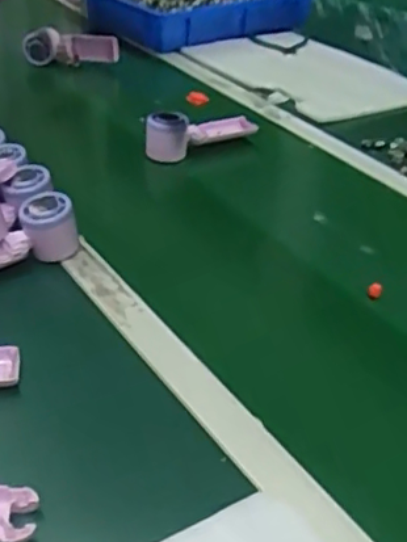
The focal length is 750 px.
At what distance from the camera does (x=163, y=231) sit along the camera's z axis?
1.16 meters

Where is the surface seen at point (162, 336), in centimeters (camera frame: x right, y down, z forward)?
(-3.9, 6.2, 70.7)

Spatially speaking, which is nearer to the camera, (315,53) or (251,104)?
(251,104)

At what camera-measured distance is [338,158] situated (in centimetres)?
103.2

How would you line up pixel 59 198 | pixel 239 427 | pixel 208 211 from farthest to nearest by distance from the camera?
pixel 208 211
pixel 59 198
pixel 239 427

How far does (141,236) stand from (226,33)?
500 millimetres

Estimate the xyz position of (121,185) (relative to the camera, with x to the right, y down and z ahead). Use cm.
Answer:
(-13.5, -14.1, 122.8)

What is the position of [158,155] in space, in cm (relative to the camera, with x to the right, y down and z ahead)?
(-6.3, -16.0, 103.2)

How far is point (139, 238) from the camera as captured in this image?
120.6 cm

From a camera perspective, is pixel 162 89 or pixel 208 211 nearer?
pixel 208 211

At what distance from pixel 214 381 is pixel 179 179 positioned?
462 mm

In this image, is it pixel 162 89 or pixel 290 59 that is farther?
pixel 290 59

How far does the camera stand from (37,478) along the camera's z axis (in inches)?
22.01

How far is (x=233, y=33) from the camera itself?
57.30 inches

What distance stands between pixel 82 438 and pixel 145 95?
831 mm

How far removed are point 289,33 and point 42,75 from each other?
496 millimetres

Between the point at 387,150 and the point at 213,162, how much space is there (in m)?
0.25

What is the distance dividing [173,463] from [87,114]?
0.95 m

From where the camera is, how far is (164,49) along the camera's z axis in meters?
1.41

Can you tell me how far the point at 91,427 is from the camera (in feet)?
1.98

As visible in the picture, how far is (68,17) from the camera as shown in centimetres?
163.8

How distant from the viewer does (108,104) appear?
1.35 metres

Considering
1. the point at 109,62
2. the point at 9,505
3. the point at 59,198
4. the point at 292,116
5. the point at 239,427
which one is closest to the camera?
the point at 9,505
